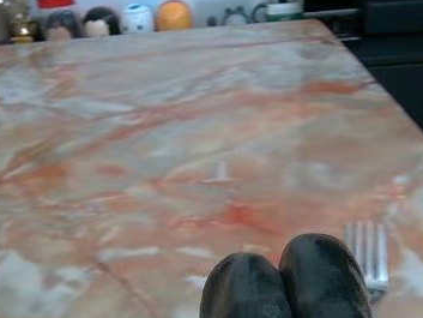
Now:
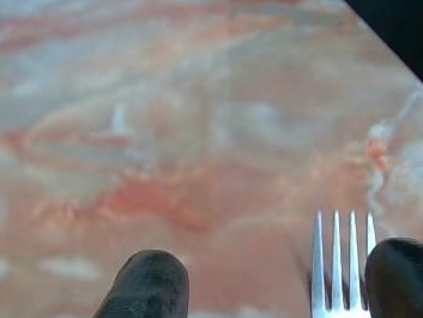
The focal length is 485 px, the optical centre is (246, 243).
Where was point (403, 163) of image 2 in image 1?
[413, 199]
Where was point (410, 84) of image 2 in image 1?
out of view
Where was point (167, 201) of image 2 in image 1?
[253, 218]
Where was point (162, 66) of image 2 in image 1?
[250, 138]
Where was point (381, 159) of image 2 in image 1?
[398, 196]
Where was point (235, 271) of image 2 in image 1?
hidden
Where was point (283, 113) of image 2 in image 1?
[333, 168]
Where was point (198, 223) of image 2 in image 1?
[273, 231]
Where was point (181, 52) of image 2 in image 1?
[264, 129]
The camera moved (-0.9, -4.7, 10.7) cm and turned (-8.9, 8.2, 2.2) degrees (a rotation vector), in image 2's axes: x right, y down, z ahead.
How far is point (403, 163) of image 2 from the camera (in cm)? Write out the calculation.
Match in image 1: (413, 199)
Lens distortion: small
Corrected for the turn = (413, 199) rotated by (8.9, -8.2, -2.2) degrees = (339, 119)
Disparity in x = 339 - 403 = -64 px
Pixels from centre = 339 - 246 = 93 px
Depth = (focal length * move right - pixels from centre * move ahead) / disparity = (485 * (-0.9) - 93 * 10.7) / (-64) = (-436.5 - 995.1) / (-64) = -1431.6 / (-64) = 22.4 cm
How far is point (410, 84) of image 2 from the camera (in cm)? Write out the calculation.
Match in image 1: out of view, so can't triangulate
Depth by eye ≈ 28.2 cm
